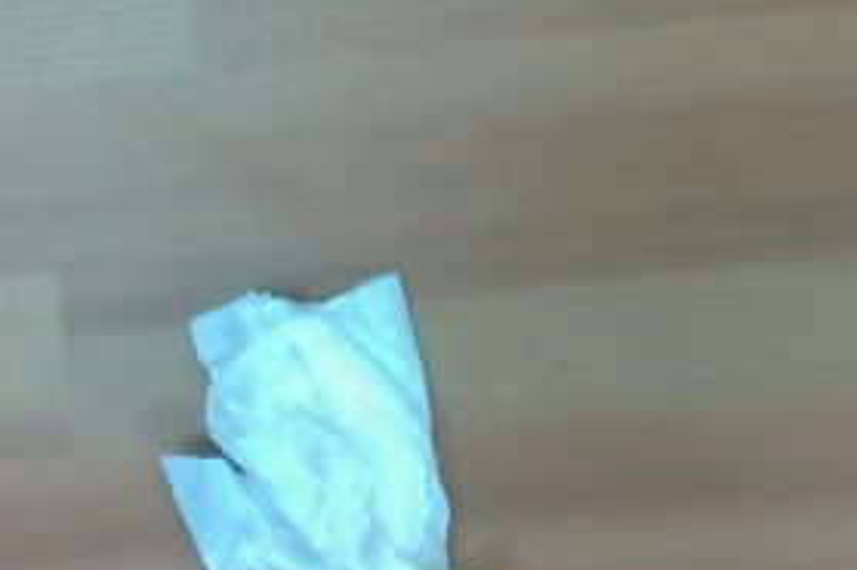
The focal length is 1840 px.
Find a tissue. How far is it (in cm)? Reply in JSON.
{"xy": [340, 519], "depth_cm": 48.5}
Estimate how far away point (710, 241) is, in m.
0.493
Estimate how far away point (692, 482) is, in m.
0.493
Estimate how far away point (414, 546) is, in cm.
48.7
